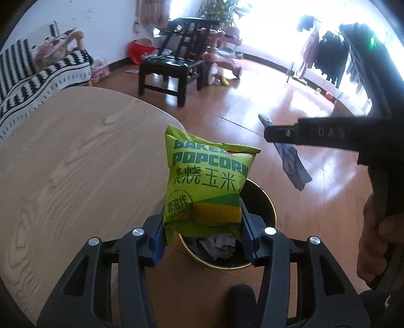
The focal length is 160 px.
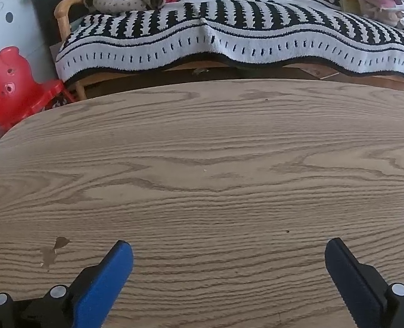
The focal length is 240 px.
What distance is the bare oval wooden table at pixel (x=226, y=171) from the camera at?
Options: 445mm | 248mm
248mm
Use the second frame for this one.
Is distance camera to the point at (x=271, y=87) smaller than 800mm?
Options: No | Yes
Yes
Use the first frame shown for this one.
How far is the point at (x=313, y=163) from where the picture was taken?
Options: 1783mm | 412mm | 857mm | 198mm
857mm
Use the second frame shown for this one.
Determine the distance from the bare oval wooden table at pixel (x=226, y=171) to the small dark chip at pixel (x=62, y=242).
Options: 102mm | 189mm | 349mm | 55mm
189mm
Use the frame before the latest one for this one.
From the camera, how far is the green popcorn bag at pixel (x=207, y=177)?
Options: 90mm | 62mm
90mm
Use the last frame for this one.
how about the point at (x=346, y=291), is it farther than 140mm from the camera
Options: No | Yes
No
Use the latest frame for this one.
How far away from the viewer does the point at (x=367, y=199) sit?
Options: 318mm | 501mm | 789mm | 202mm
202mm
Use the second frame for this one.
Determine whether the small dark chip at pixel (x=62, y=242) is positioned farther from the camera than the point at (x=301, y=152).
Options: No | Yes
No
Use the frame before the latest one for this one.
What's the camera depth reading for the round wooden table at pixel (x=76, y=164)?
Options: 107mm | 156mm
156mm
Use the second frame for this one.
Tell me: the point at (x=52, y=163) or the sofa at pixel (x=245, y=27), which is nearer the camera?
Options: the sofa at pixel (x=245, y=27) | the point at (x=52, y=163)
the point at (x=52, y=163)
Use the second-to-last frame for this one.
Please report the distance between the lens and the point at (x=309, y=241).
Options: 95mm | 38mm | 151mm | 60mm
60mm
